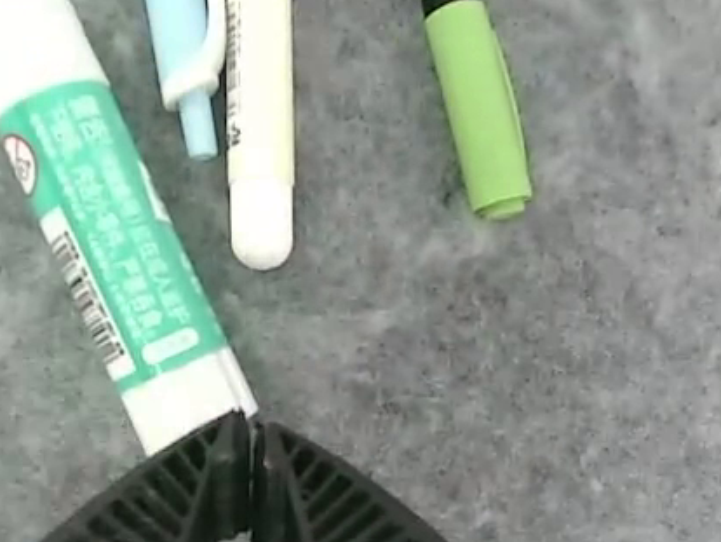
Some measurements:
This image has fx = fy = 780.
### For this image, is the green marker at (471, 74) less than 24 cm away from the camera?
Yes.

### I need to know which of the spot at (690, 70) and the light blue pen at (178, 18) is farther from the camera.
The spot at (690, 70).

### Along the viewing direction, how far away is the green-and-white glue stick at (94, 211) (cm)?
12.5 cm.

